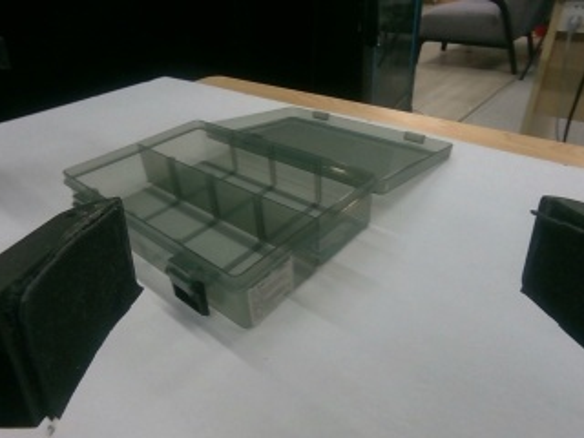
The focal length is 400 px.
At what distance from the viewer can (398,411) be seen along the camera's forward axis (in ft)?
0.569

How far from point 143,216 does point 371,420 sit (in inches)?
9.05

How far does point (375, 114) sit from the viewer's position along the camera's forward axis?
505mm

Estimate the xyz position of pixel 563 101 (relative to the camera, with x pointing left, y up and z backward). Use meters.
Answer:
(-0.909, 0.395, -1.306)

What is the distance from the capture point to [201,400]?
0.607 ft

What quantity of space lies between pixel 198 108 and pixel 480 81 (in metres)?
2.552

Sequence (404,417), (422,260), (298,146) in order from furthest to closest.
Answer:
(298,146), (422,260), (404,417)

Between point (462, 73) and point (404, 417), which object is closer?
point (404, 417)

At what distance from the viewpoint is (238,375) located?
195mm

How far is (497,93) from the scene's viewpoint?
7.670 ft

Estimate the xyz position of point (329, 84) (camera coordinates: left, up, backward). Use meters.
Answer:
(-0.144, 0.517, -1.523)

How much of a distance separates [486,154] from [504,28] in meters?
2.318

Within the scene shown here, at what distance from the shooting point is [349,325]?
0.216m

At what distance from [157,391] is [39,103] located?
0.815 meters

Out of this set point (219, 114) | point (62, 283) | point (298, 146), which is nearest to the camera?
point (62, 283)

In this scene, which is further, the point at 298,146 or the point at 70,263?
the point at 298,146

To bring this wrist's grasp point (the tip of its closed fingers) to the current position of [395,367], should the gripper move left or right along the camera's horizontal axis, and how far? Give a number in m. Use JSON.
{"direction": "right", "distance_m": 0.040}

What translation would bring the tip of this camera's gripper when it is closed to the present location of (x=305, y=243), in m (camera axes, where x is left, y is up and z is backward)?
(0.003, -0.007, -0.111)

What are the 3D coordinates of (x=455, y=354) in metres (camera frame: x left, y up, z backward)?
(-0.081, -0.068, -0.195)

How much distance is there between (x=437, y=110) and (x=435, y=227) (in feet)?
7.005

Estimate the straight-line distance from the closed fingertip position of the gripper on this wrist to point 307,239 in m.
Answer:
0.111

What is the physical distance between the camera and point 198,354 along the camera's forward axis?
0.206 m

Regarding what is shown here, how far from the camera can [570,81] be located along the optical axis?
4.139ft

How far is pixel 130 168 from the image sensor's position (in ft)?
1.116

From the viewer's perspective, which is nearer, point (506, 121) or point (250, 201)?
point (250, 201)

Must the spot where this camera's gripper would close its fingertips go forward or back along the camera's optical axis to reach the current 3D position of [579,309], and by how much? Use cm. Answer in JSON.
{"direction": "back", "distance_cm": 4.0}

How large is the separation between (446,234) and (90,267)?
0.819ft
